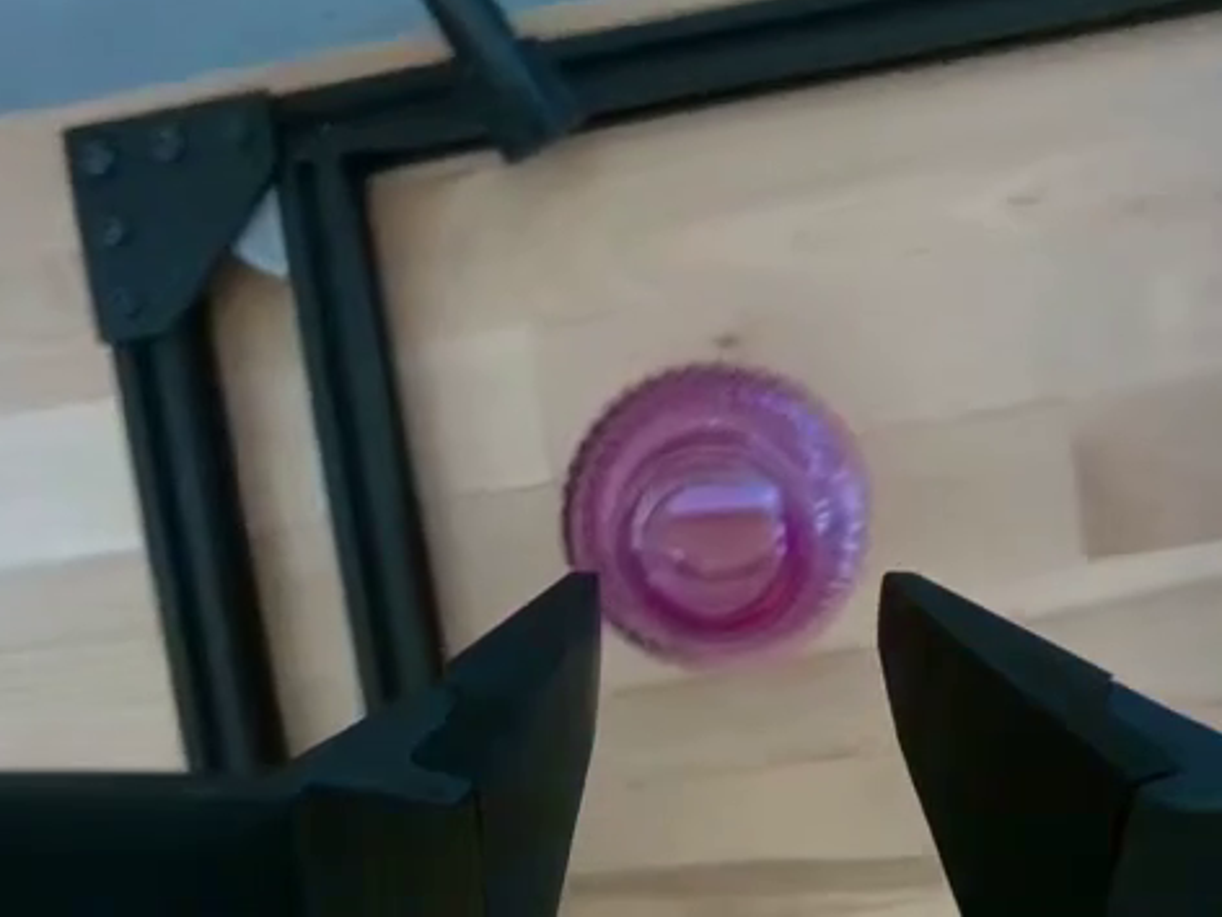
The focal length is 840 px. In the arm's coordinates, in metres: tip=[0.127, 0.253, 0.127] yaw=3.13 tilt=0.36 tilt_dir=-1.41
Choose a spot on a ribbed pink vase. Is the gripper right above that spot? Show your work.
Ribbed pink vase: at (718, 475)
Spot straight below the gripper: (733, 580)
Error right in the image ~ -0.002 m
Error up in the image ~ 0.017 m
Image right, in the arm's axes = (cos(yaw), sin(yaw)) = (cos(3.13), sin(3.13)) = (-1.000, 0.012)
Image up, in the arm's axes = (-sin(yaw), cos(yaw)) = (-0.012, -1.000)
Move = error right * image right + error up * image up = -0.002 * (-1.000, 0.012) + 0.017 * (-0.012, -1.000) = (0.002, -0.017) m
Target = tip + move = (0.127, 0.253) + (0.002, -0.017) = (0.129, 0.236) m
Distance to move = sqrt(0.002**2 + (-0.017)**2) = 0.017 m
Lined up (within 0.02 m)? 0.017 < 0.02, so yes
